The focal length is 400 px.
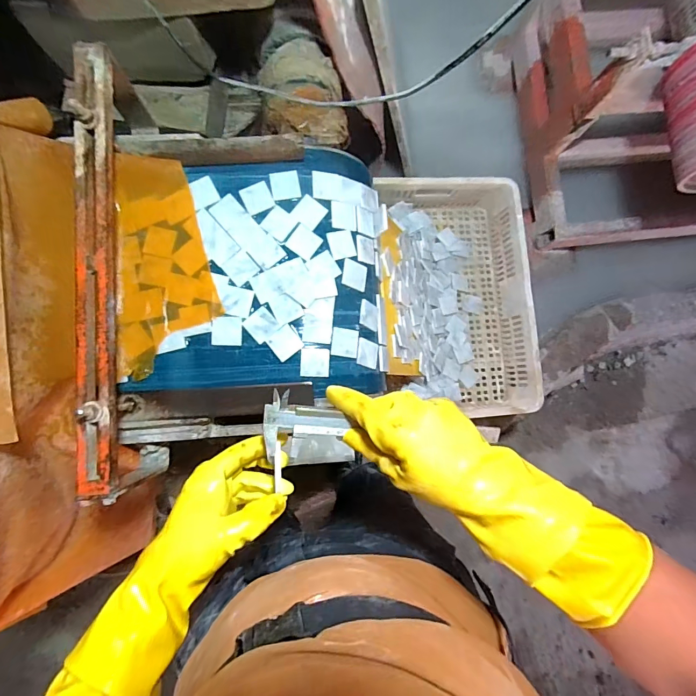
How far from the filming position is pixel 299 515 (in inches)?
43.11

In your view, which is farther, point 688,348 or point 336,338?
point 688,348

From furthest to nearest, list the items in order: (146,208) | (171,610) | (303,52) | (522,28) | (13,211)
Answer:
(522,28)
(303,52)
(146,208)
(13,211)
(171,610)

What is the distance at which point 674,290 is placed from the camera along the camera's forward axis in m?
1.19

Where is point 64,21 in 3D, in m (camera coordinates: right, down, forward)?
(-0.470, -0.541, 0.663)

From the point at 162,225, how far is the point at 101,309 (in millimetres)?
172

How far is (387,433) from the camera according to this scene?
330mm

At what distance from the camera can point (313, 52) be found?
0.69 meters

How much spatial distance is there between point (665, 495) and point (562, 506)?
51.16 inches

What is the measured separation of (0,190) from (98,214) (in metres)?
0.10

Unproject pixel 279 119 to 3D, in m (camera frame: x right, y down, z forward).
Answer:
(-0.123, -0.412, 0.723)

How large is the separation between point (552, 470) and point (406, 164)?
40.08 inches

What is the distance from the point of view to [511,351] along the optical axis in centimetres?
100.2

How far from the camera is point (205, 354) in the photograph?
62.6cm

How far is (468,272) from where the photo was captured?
3.339 feet

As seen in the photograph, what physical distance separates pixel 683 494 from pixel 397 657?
56.45 inches

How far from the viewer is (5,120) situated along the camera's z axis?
460 mm

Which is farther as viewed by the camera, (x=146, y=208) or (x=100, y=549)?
(x=100, y=549)

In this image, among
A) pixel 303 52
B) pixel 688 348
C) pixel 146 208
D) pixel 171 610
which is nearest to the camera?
pixel 171 610

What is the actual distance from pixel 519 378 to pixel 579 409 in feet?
1.48

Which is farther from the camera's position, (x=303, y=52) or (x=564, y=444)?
(x=564, y=444)

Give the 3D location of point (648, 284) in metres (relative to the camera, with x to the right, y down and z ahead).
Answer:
(0.897, -0.190, 1.193)

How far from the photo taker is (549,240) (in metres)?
1.18
